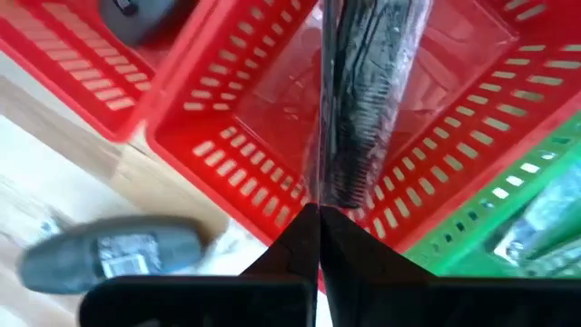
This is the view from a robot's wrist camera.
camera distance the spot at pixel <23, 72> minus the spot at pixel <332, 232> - 11.2 cm
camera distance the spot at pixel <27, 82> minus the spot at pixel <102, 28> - 2.8 cm
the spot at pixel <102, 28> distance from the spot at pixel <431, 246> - 20.6 cm
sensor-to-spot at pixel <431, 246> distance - 12.4 cm
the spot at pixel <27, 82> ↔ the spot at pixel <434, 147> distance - 25.3 cm
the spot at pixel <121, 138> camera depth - 12.6 cm
